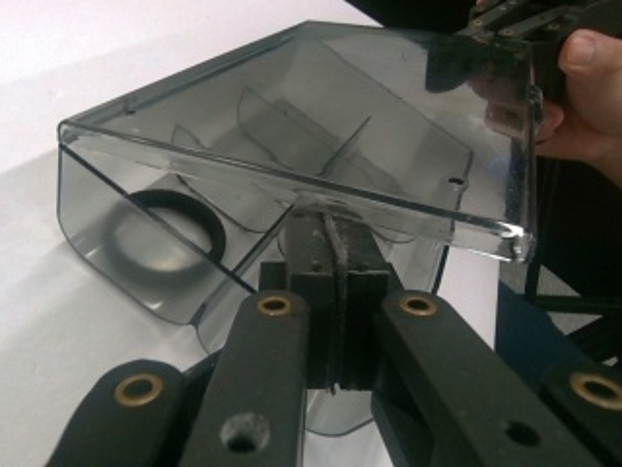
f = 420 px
(1) How far is point [193, 164] from me, looking through this camera? A rough figure will do. Write numbers in words.
Solution: One hundred six millimetres.
(2) Camera-wise, point [160, 176] or point [189, 409], which is closer?
Solution: Point [189, 409].
(3) Verify: point [356, 222] has smaller depth from the camera than point [288, 366]. (yes/no)
Solution: No.
